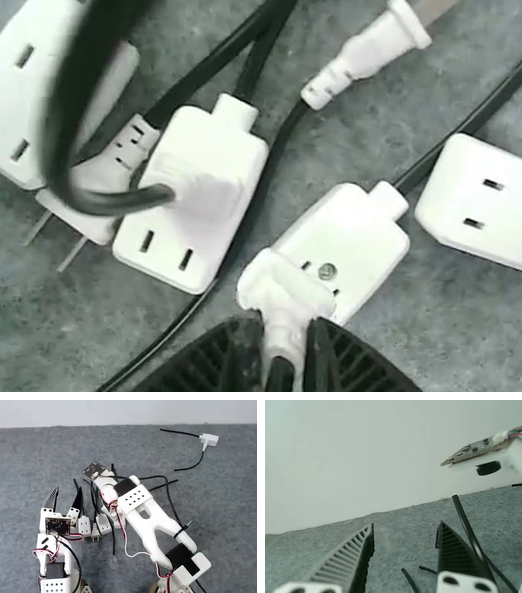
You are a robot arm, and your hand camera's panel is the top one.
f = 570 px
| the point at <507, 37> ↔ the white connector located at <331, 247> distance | 83 millimeters |
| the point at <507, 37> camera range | 171 millimeters |
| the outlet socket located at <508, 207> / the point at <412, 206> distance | 31 millimeters |
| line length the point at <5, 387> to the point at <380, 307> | 128 millimeters |
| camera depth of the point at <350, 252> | 166 millimeters |
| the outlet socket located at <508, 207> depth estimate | 157 millimeters |
